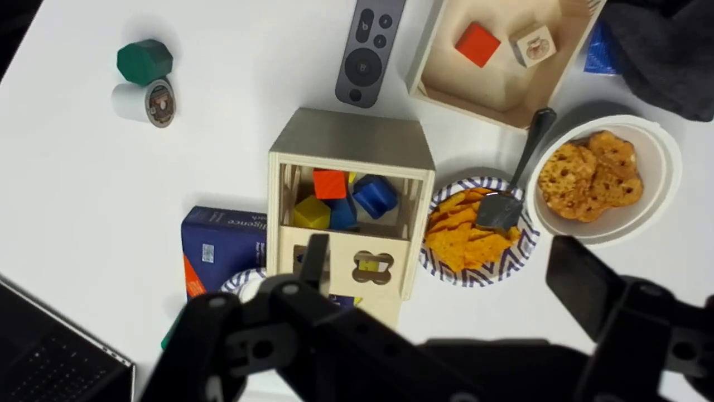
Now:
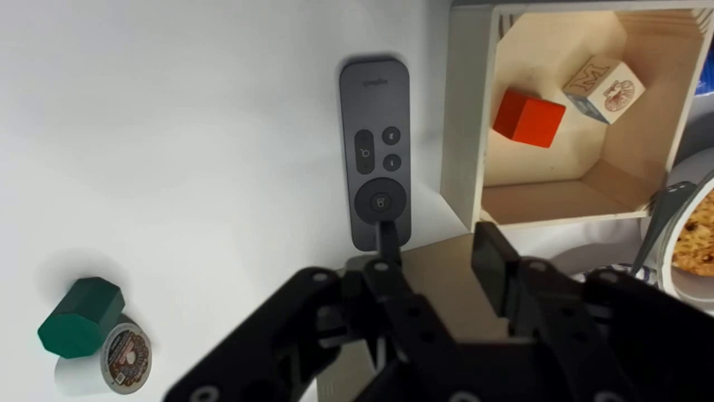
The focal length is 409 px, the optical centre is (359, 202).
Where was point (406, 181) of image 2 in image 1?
[385, 59]
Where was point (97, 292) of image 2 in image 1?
[160, 49]
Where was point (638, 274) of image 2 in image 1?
[515, 192]
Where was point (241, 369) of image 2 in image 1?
on the gripper
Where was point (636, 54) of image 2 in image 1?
[561, 27]
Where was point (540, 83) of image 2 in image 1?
[495, 26]
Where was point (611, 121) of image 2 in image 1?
[528, 66]
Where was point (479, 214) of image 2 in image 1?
[415, 88]
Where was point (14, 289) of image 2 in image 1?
[107, 28]
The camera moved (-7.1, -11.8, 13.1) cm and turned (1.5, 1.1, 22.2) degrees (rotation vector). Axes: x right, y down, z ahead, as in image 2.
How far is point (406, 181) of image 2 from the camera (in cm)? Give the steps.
Same point in image 1: (385, 59)
Lens distortion: small
Corrected for the turn = (385, 59) rotated by (-1.5, -1.1, -22.2) degrees = (324, 73)
Shift in y = 73 - 181 = -108 px
Pixels from centre = 73 - 202 = -129 px
Depth = (focal length · move down - pixels from centre · move ahead) / shift = (409 · (-11.8) - (-129) · 13.1) / (-108) = (-4826.2 - (-1689.9)) / (-108) = -3136.3 / (-108) = 29.0 cm
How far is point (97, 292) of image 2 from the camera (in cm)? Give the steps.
Same point in image 1: (160, 49)
Lens distortion: small
Corrected for the turn = (160, 49) rotated by (-1.5, -1.1, -22.2) degrees = (110, 147)
Shift in y = 147 - 292 = -145 px
Pixels from centre = 147 - 202 = -55 px
Depth = (focal length · move down - pixels from centre · move ahead) / shift = (409 · (-11.8) - (-55) · 13.1) / (-145) = (-4826.2 - (-720.5)) / (-145) = -4105.7 / (-145) = 28.3 cm
